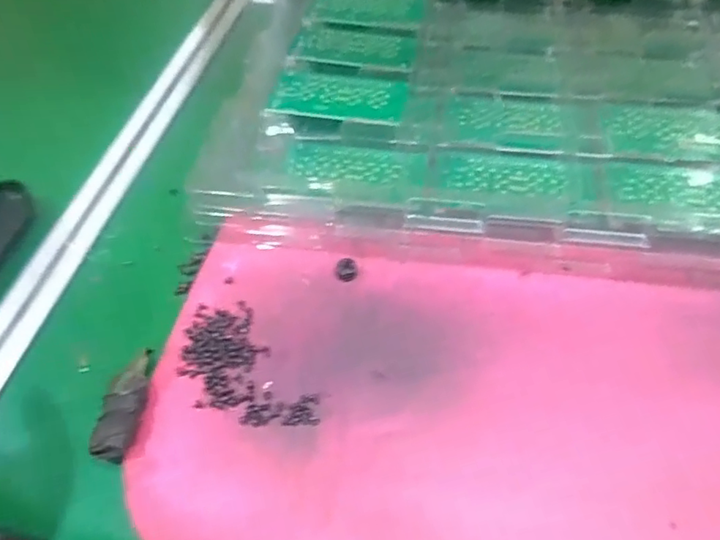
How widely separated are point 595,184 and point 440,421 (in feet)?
0.656

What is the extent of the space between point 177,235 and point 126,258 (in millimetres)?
40

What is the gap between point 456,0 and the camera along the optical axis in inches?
21.68

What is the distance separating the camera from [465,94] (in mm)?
470

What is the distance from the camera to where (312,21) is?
52.7 centimetres

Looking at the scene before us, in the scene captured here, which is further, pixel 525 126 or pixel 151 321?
pixel 525 126

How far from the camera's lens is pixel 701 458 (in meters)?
0.325

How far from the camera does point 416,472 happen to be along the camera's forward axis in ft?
1.042

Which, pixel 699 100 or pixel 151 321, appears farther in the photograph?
pixel 699 100

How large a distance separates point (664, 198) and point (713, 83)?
133mm

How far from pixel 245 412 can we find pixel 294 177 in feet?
0.575

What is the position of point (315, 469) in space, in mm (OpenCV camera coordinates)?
(-25, 112, 322)

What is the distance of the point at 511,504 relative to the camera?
0.308m

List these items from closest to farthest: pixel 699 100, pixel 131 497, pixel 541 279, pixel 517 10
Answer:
pixel 131 497 → pixel 541 279 → pixel 699 100 → pixel 517 10

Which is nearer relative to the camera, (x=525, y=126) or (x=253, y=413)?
(x=253, y=413)

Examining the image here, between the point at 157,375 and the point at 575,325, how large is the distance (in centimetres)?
26.6

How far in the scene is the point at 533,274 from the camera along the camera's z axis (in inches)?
15.38

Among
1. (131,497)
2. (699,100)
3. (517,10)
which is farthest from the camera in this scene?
(517,10)

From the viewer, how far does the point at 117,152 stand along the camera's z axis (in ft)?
1.677

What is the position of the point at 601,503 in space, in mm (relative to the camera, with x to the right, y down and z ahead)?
(128, 124, 309)

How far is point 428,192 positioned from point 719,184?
0.199m

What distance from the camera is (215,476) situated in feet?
1.052

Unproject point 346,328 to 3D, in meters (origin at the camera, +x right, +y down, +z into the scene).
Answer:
(-0.009, 0.038, 0.374)
